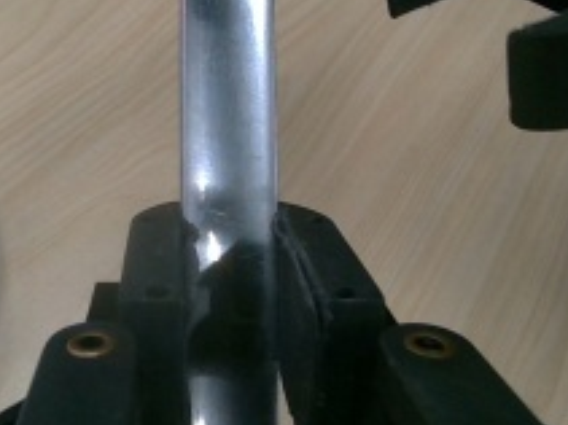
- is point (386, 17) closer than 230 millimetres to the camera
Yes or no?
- no
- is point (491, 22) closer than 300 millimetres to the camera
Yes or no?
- no
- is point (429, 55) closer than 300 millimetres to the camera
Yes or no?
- no
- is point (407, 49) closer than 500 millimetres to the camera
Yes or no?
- yes
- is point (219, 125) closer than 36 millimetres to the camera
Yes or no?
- no
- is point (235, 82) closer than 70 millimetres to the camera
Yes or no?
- no
